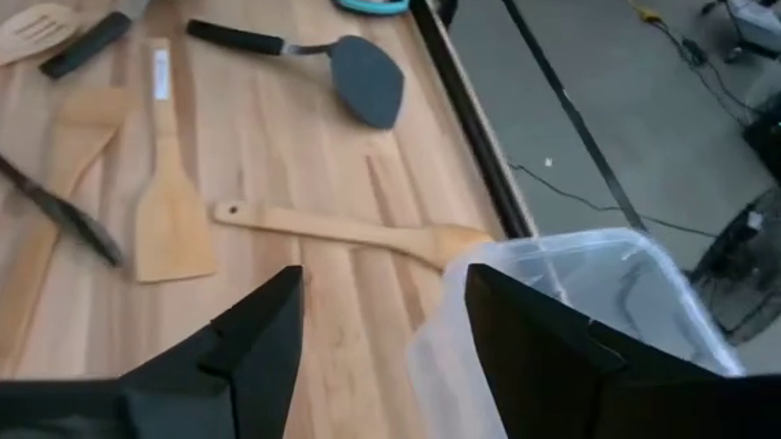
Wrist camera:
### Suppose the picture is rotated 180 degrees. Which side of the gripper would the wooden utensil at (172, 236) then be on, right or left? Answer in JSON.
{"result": "right"}

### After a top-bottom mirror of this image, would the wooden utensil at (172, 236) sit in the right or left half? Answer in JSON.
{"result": "left"}

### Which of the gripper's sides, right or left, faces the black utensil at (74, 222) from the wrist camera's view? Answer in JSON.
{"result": "left"}

